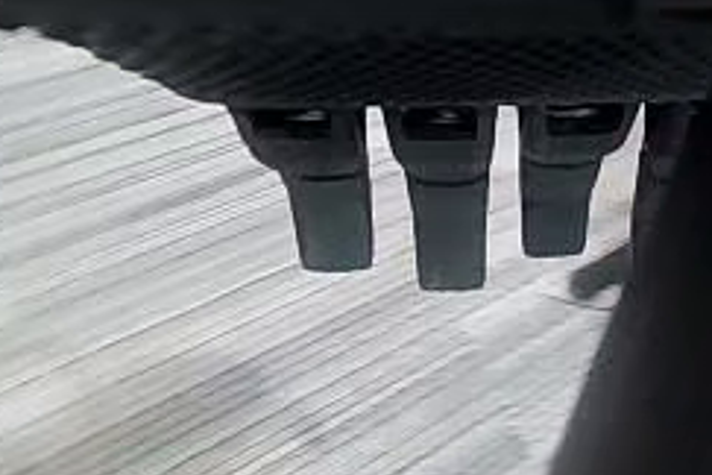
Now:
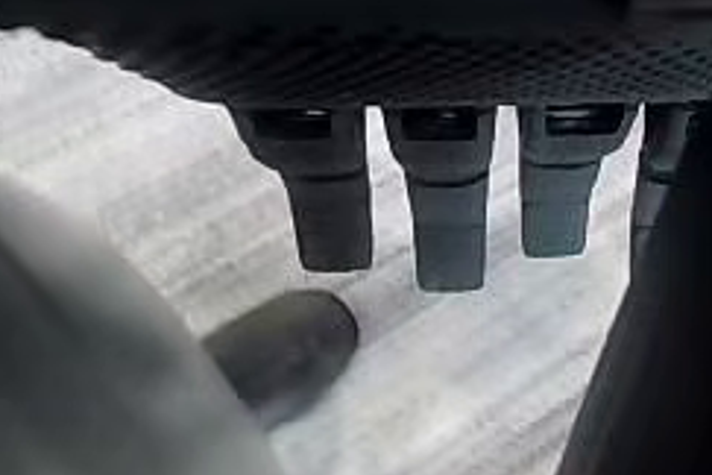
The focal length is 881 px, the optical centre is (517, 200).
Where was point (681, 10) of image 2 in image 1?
on the gripper
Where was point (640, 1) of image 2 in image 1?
on the gripper
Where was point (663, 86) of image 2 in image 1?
on the gripper
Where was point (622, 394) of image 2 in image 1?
on the gripper
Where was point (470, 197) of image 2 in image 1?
on the gripper
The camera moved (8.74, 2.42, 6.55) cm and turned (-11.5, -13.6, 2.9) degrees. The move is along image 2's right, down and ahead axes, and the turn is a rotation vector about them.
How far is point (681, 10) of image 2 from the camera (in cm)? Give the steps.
Same point in image 1: it moves with the camera, so can't triangulate
Estimated depth: about 6.3 cm
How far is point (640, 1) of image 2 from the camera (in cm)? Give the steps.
Same point in image 1: it moves with the camera, so can't triangulate
Estimated depth: about 6.1 cm
